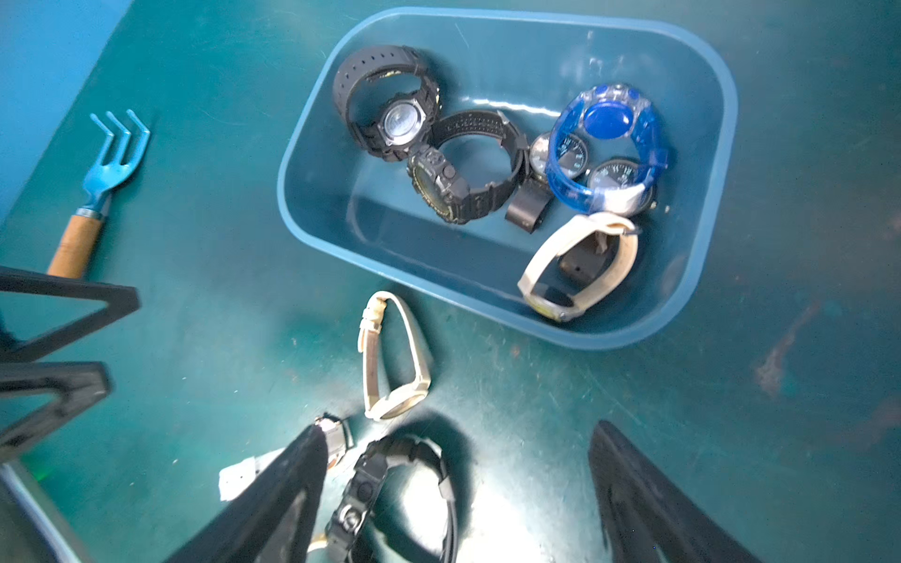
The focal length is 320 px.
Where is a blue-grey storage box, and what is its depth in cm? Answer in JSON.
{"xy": [514, 61], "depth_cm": 21.5}
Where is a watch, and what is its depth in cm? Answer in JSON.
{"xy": [461, 202], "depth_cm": 19.7}
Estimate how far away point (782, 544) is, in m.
0.158
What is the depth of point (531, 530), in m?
0.186
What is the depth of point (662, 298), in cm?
14.5
